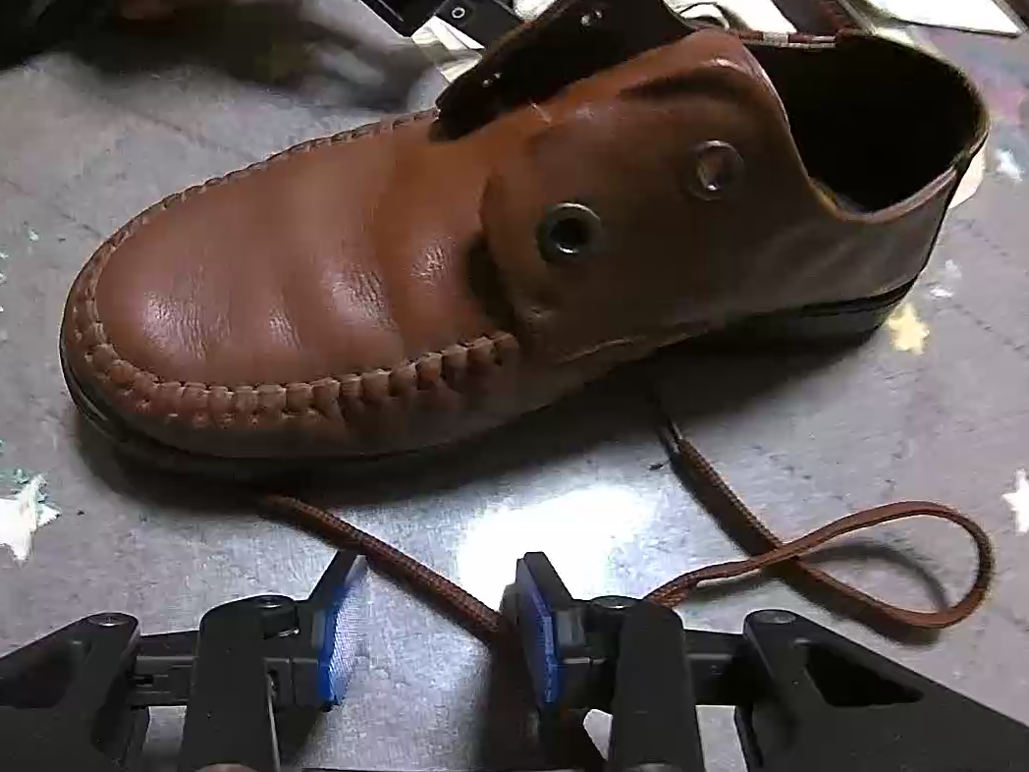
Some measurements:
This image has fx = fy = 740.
Input: The brown shoelace would vanish from the frame earliest under a pan in which direction, left or right?
Output: Left.
Input: Going from the top of the image toward the bottom, which do you get to later: the brown leather shoe or the brown shoelace?
Output: The brown shoelace.
Input: To move the brown shoelace toward the middle of the image, do I slide it right or left?
Output: Left.
Input: With y measured downward from the top of the image, whose center has the lower y number, the brown shoelace or the brown leather shoe?
Output: The brown leather shoe.
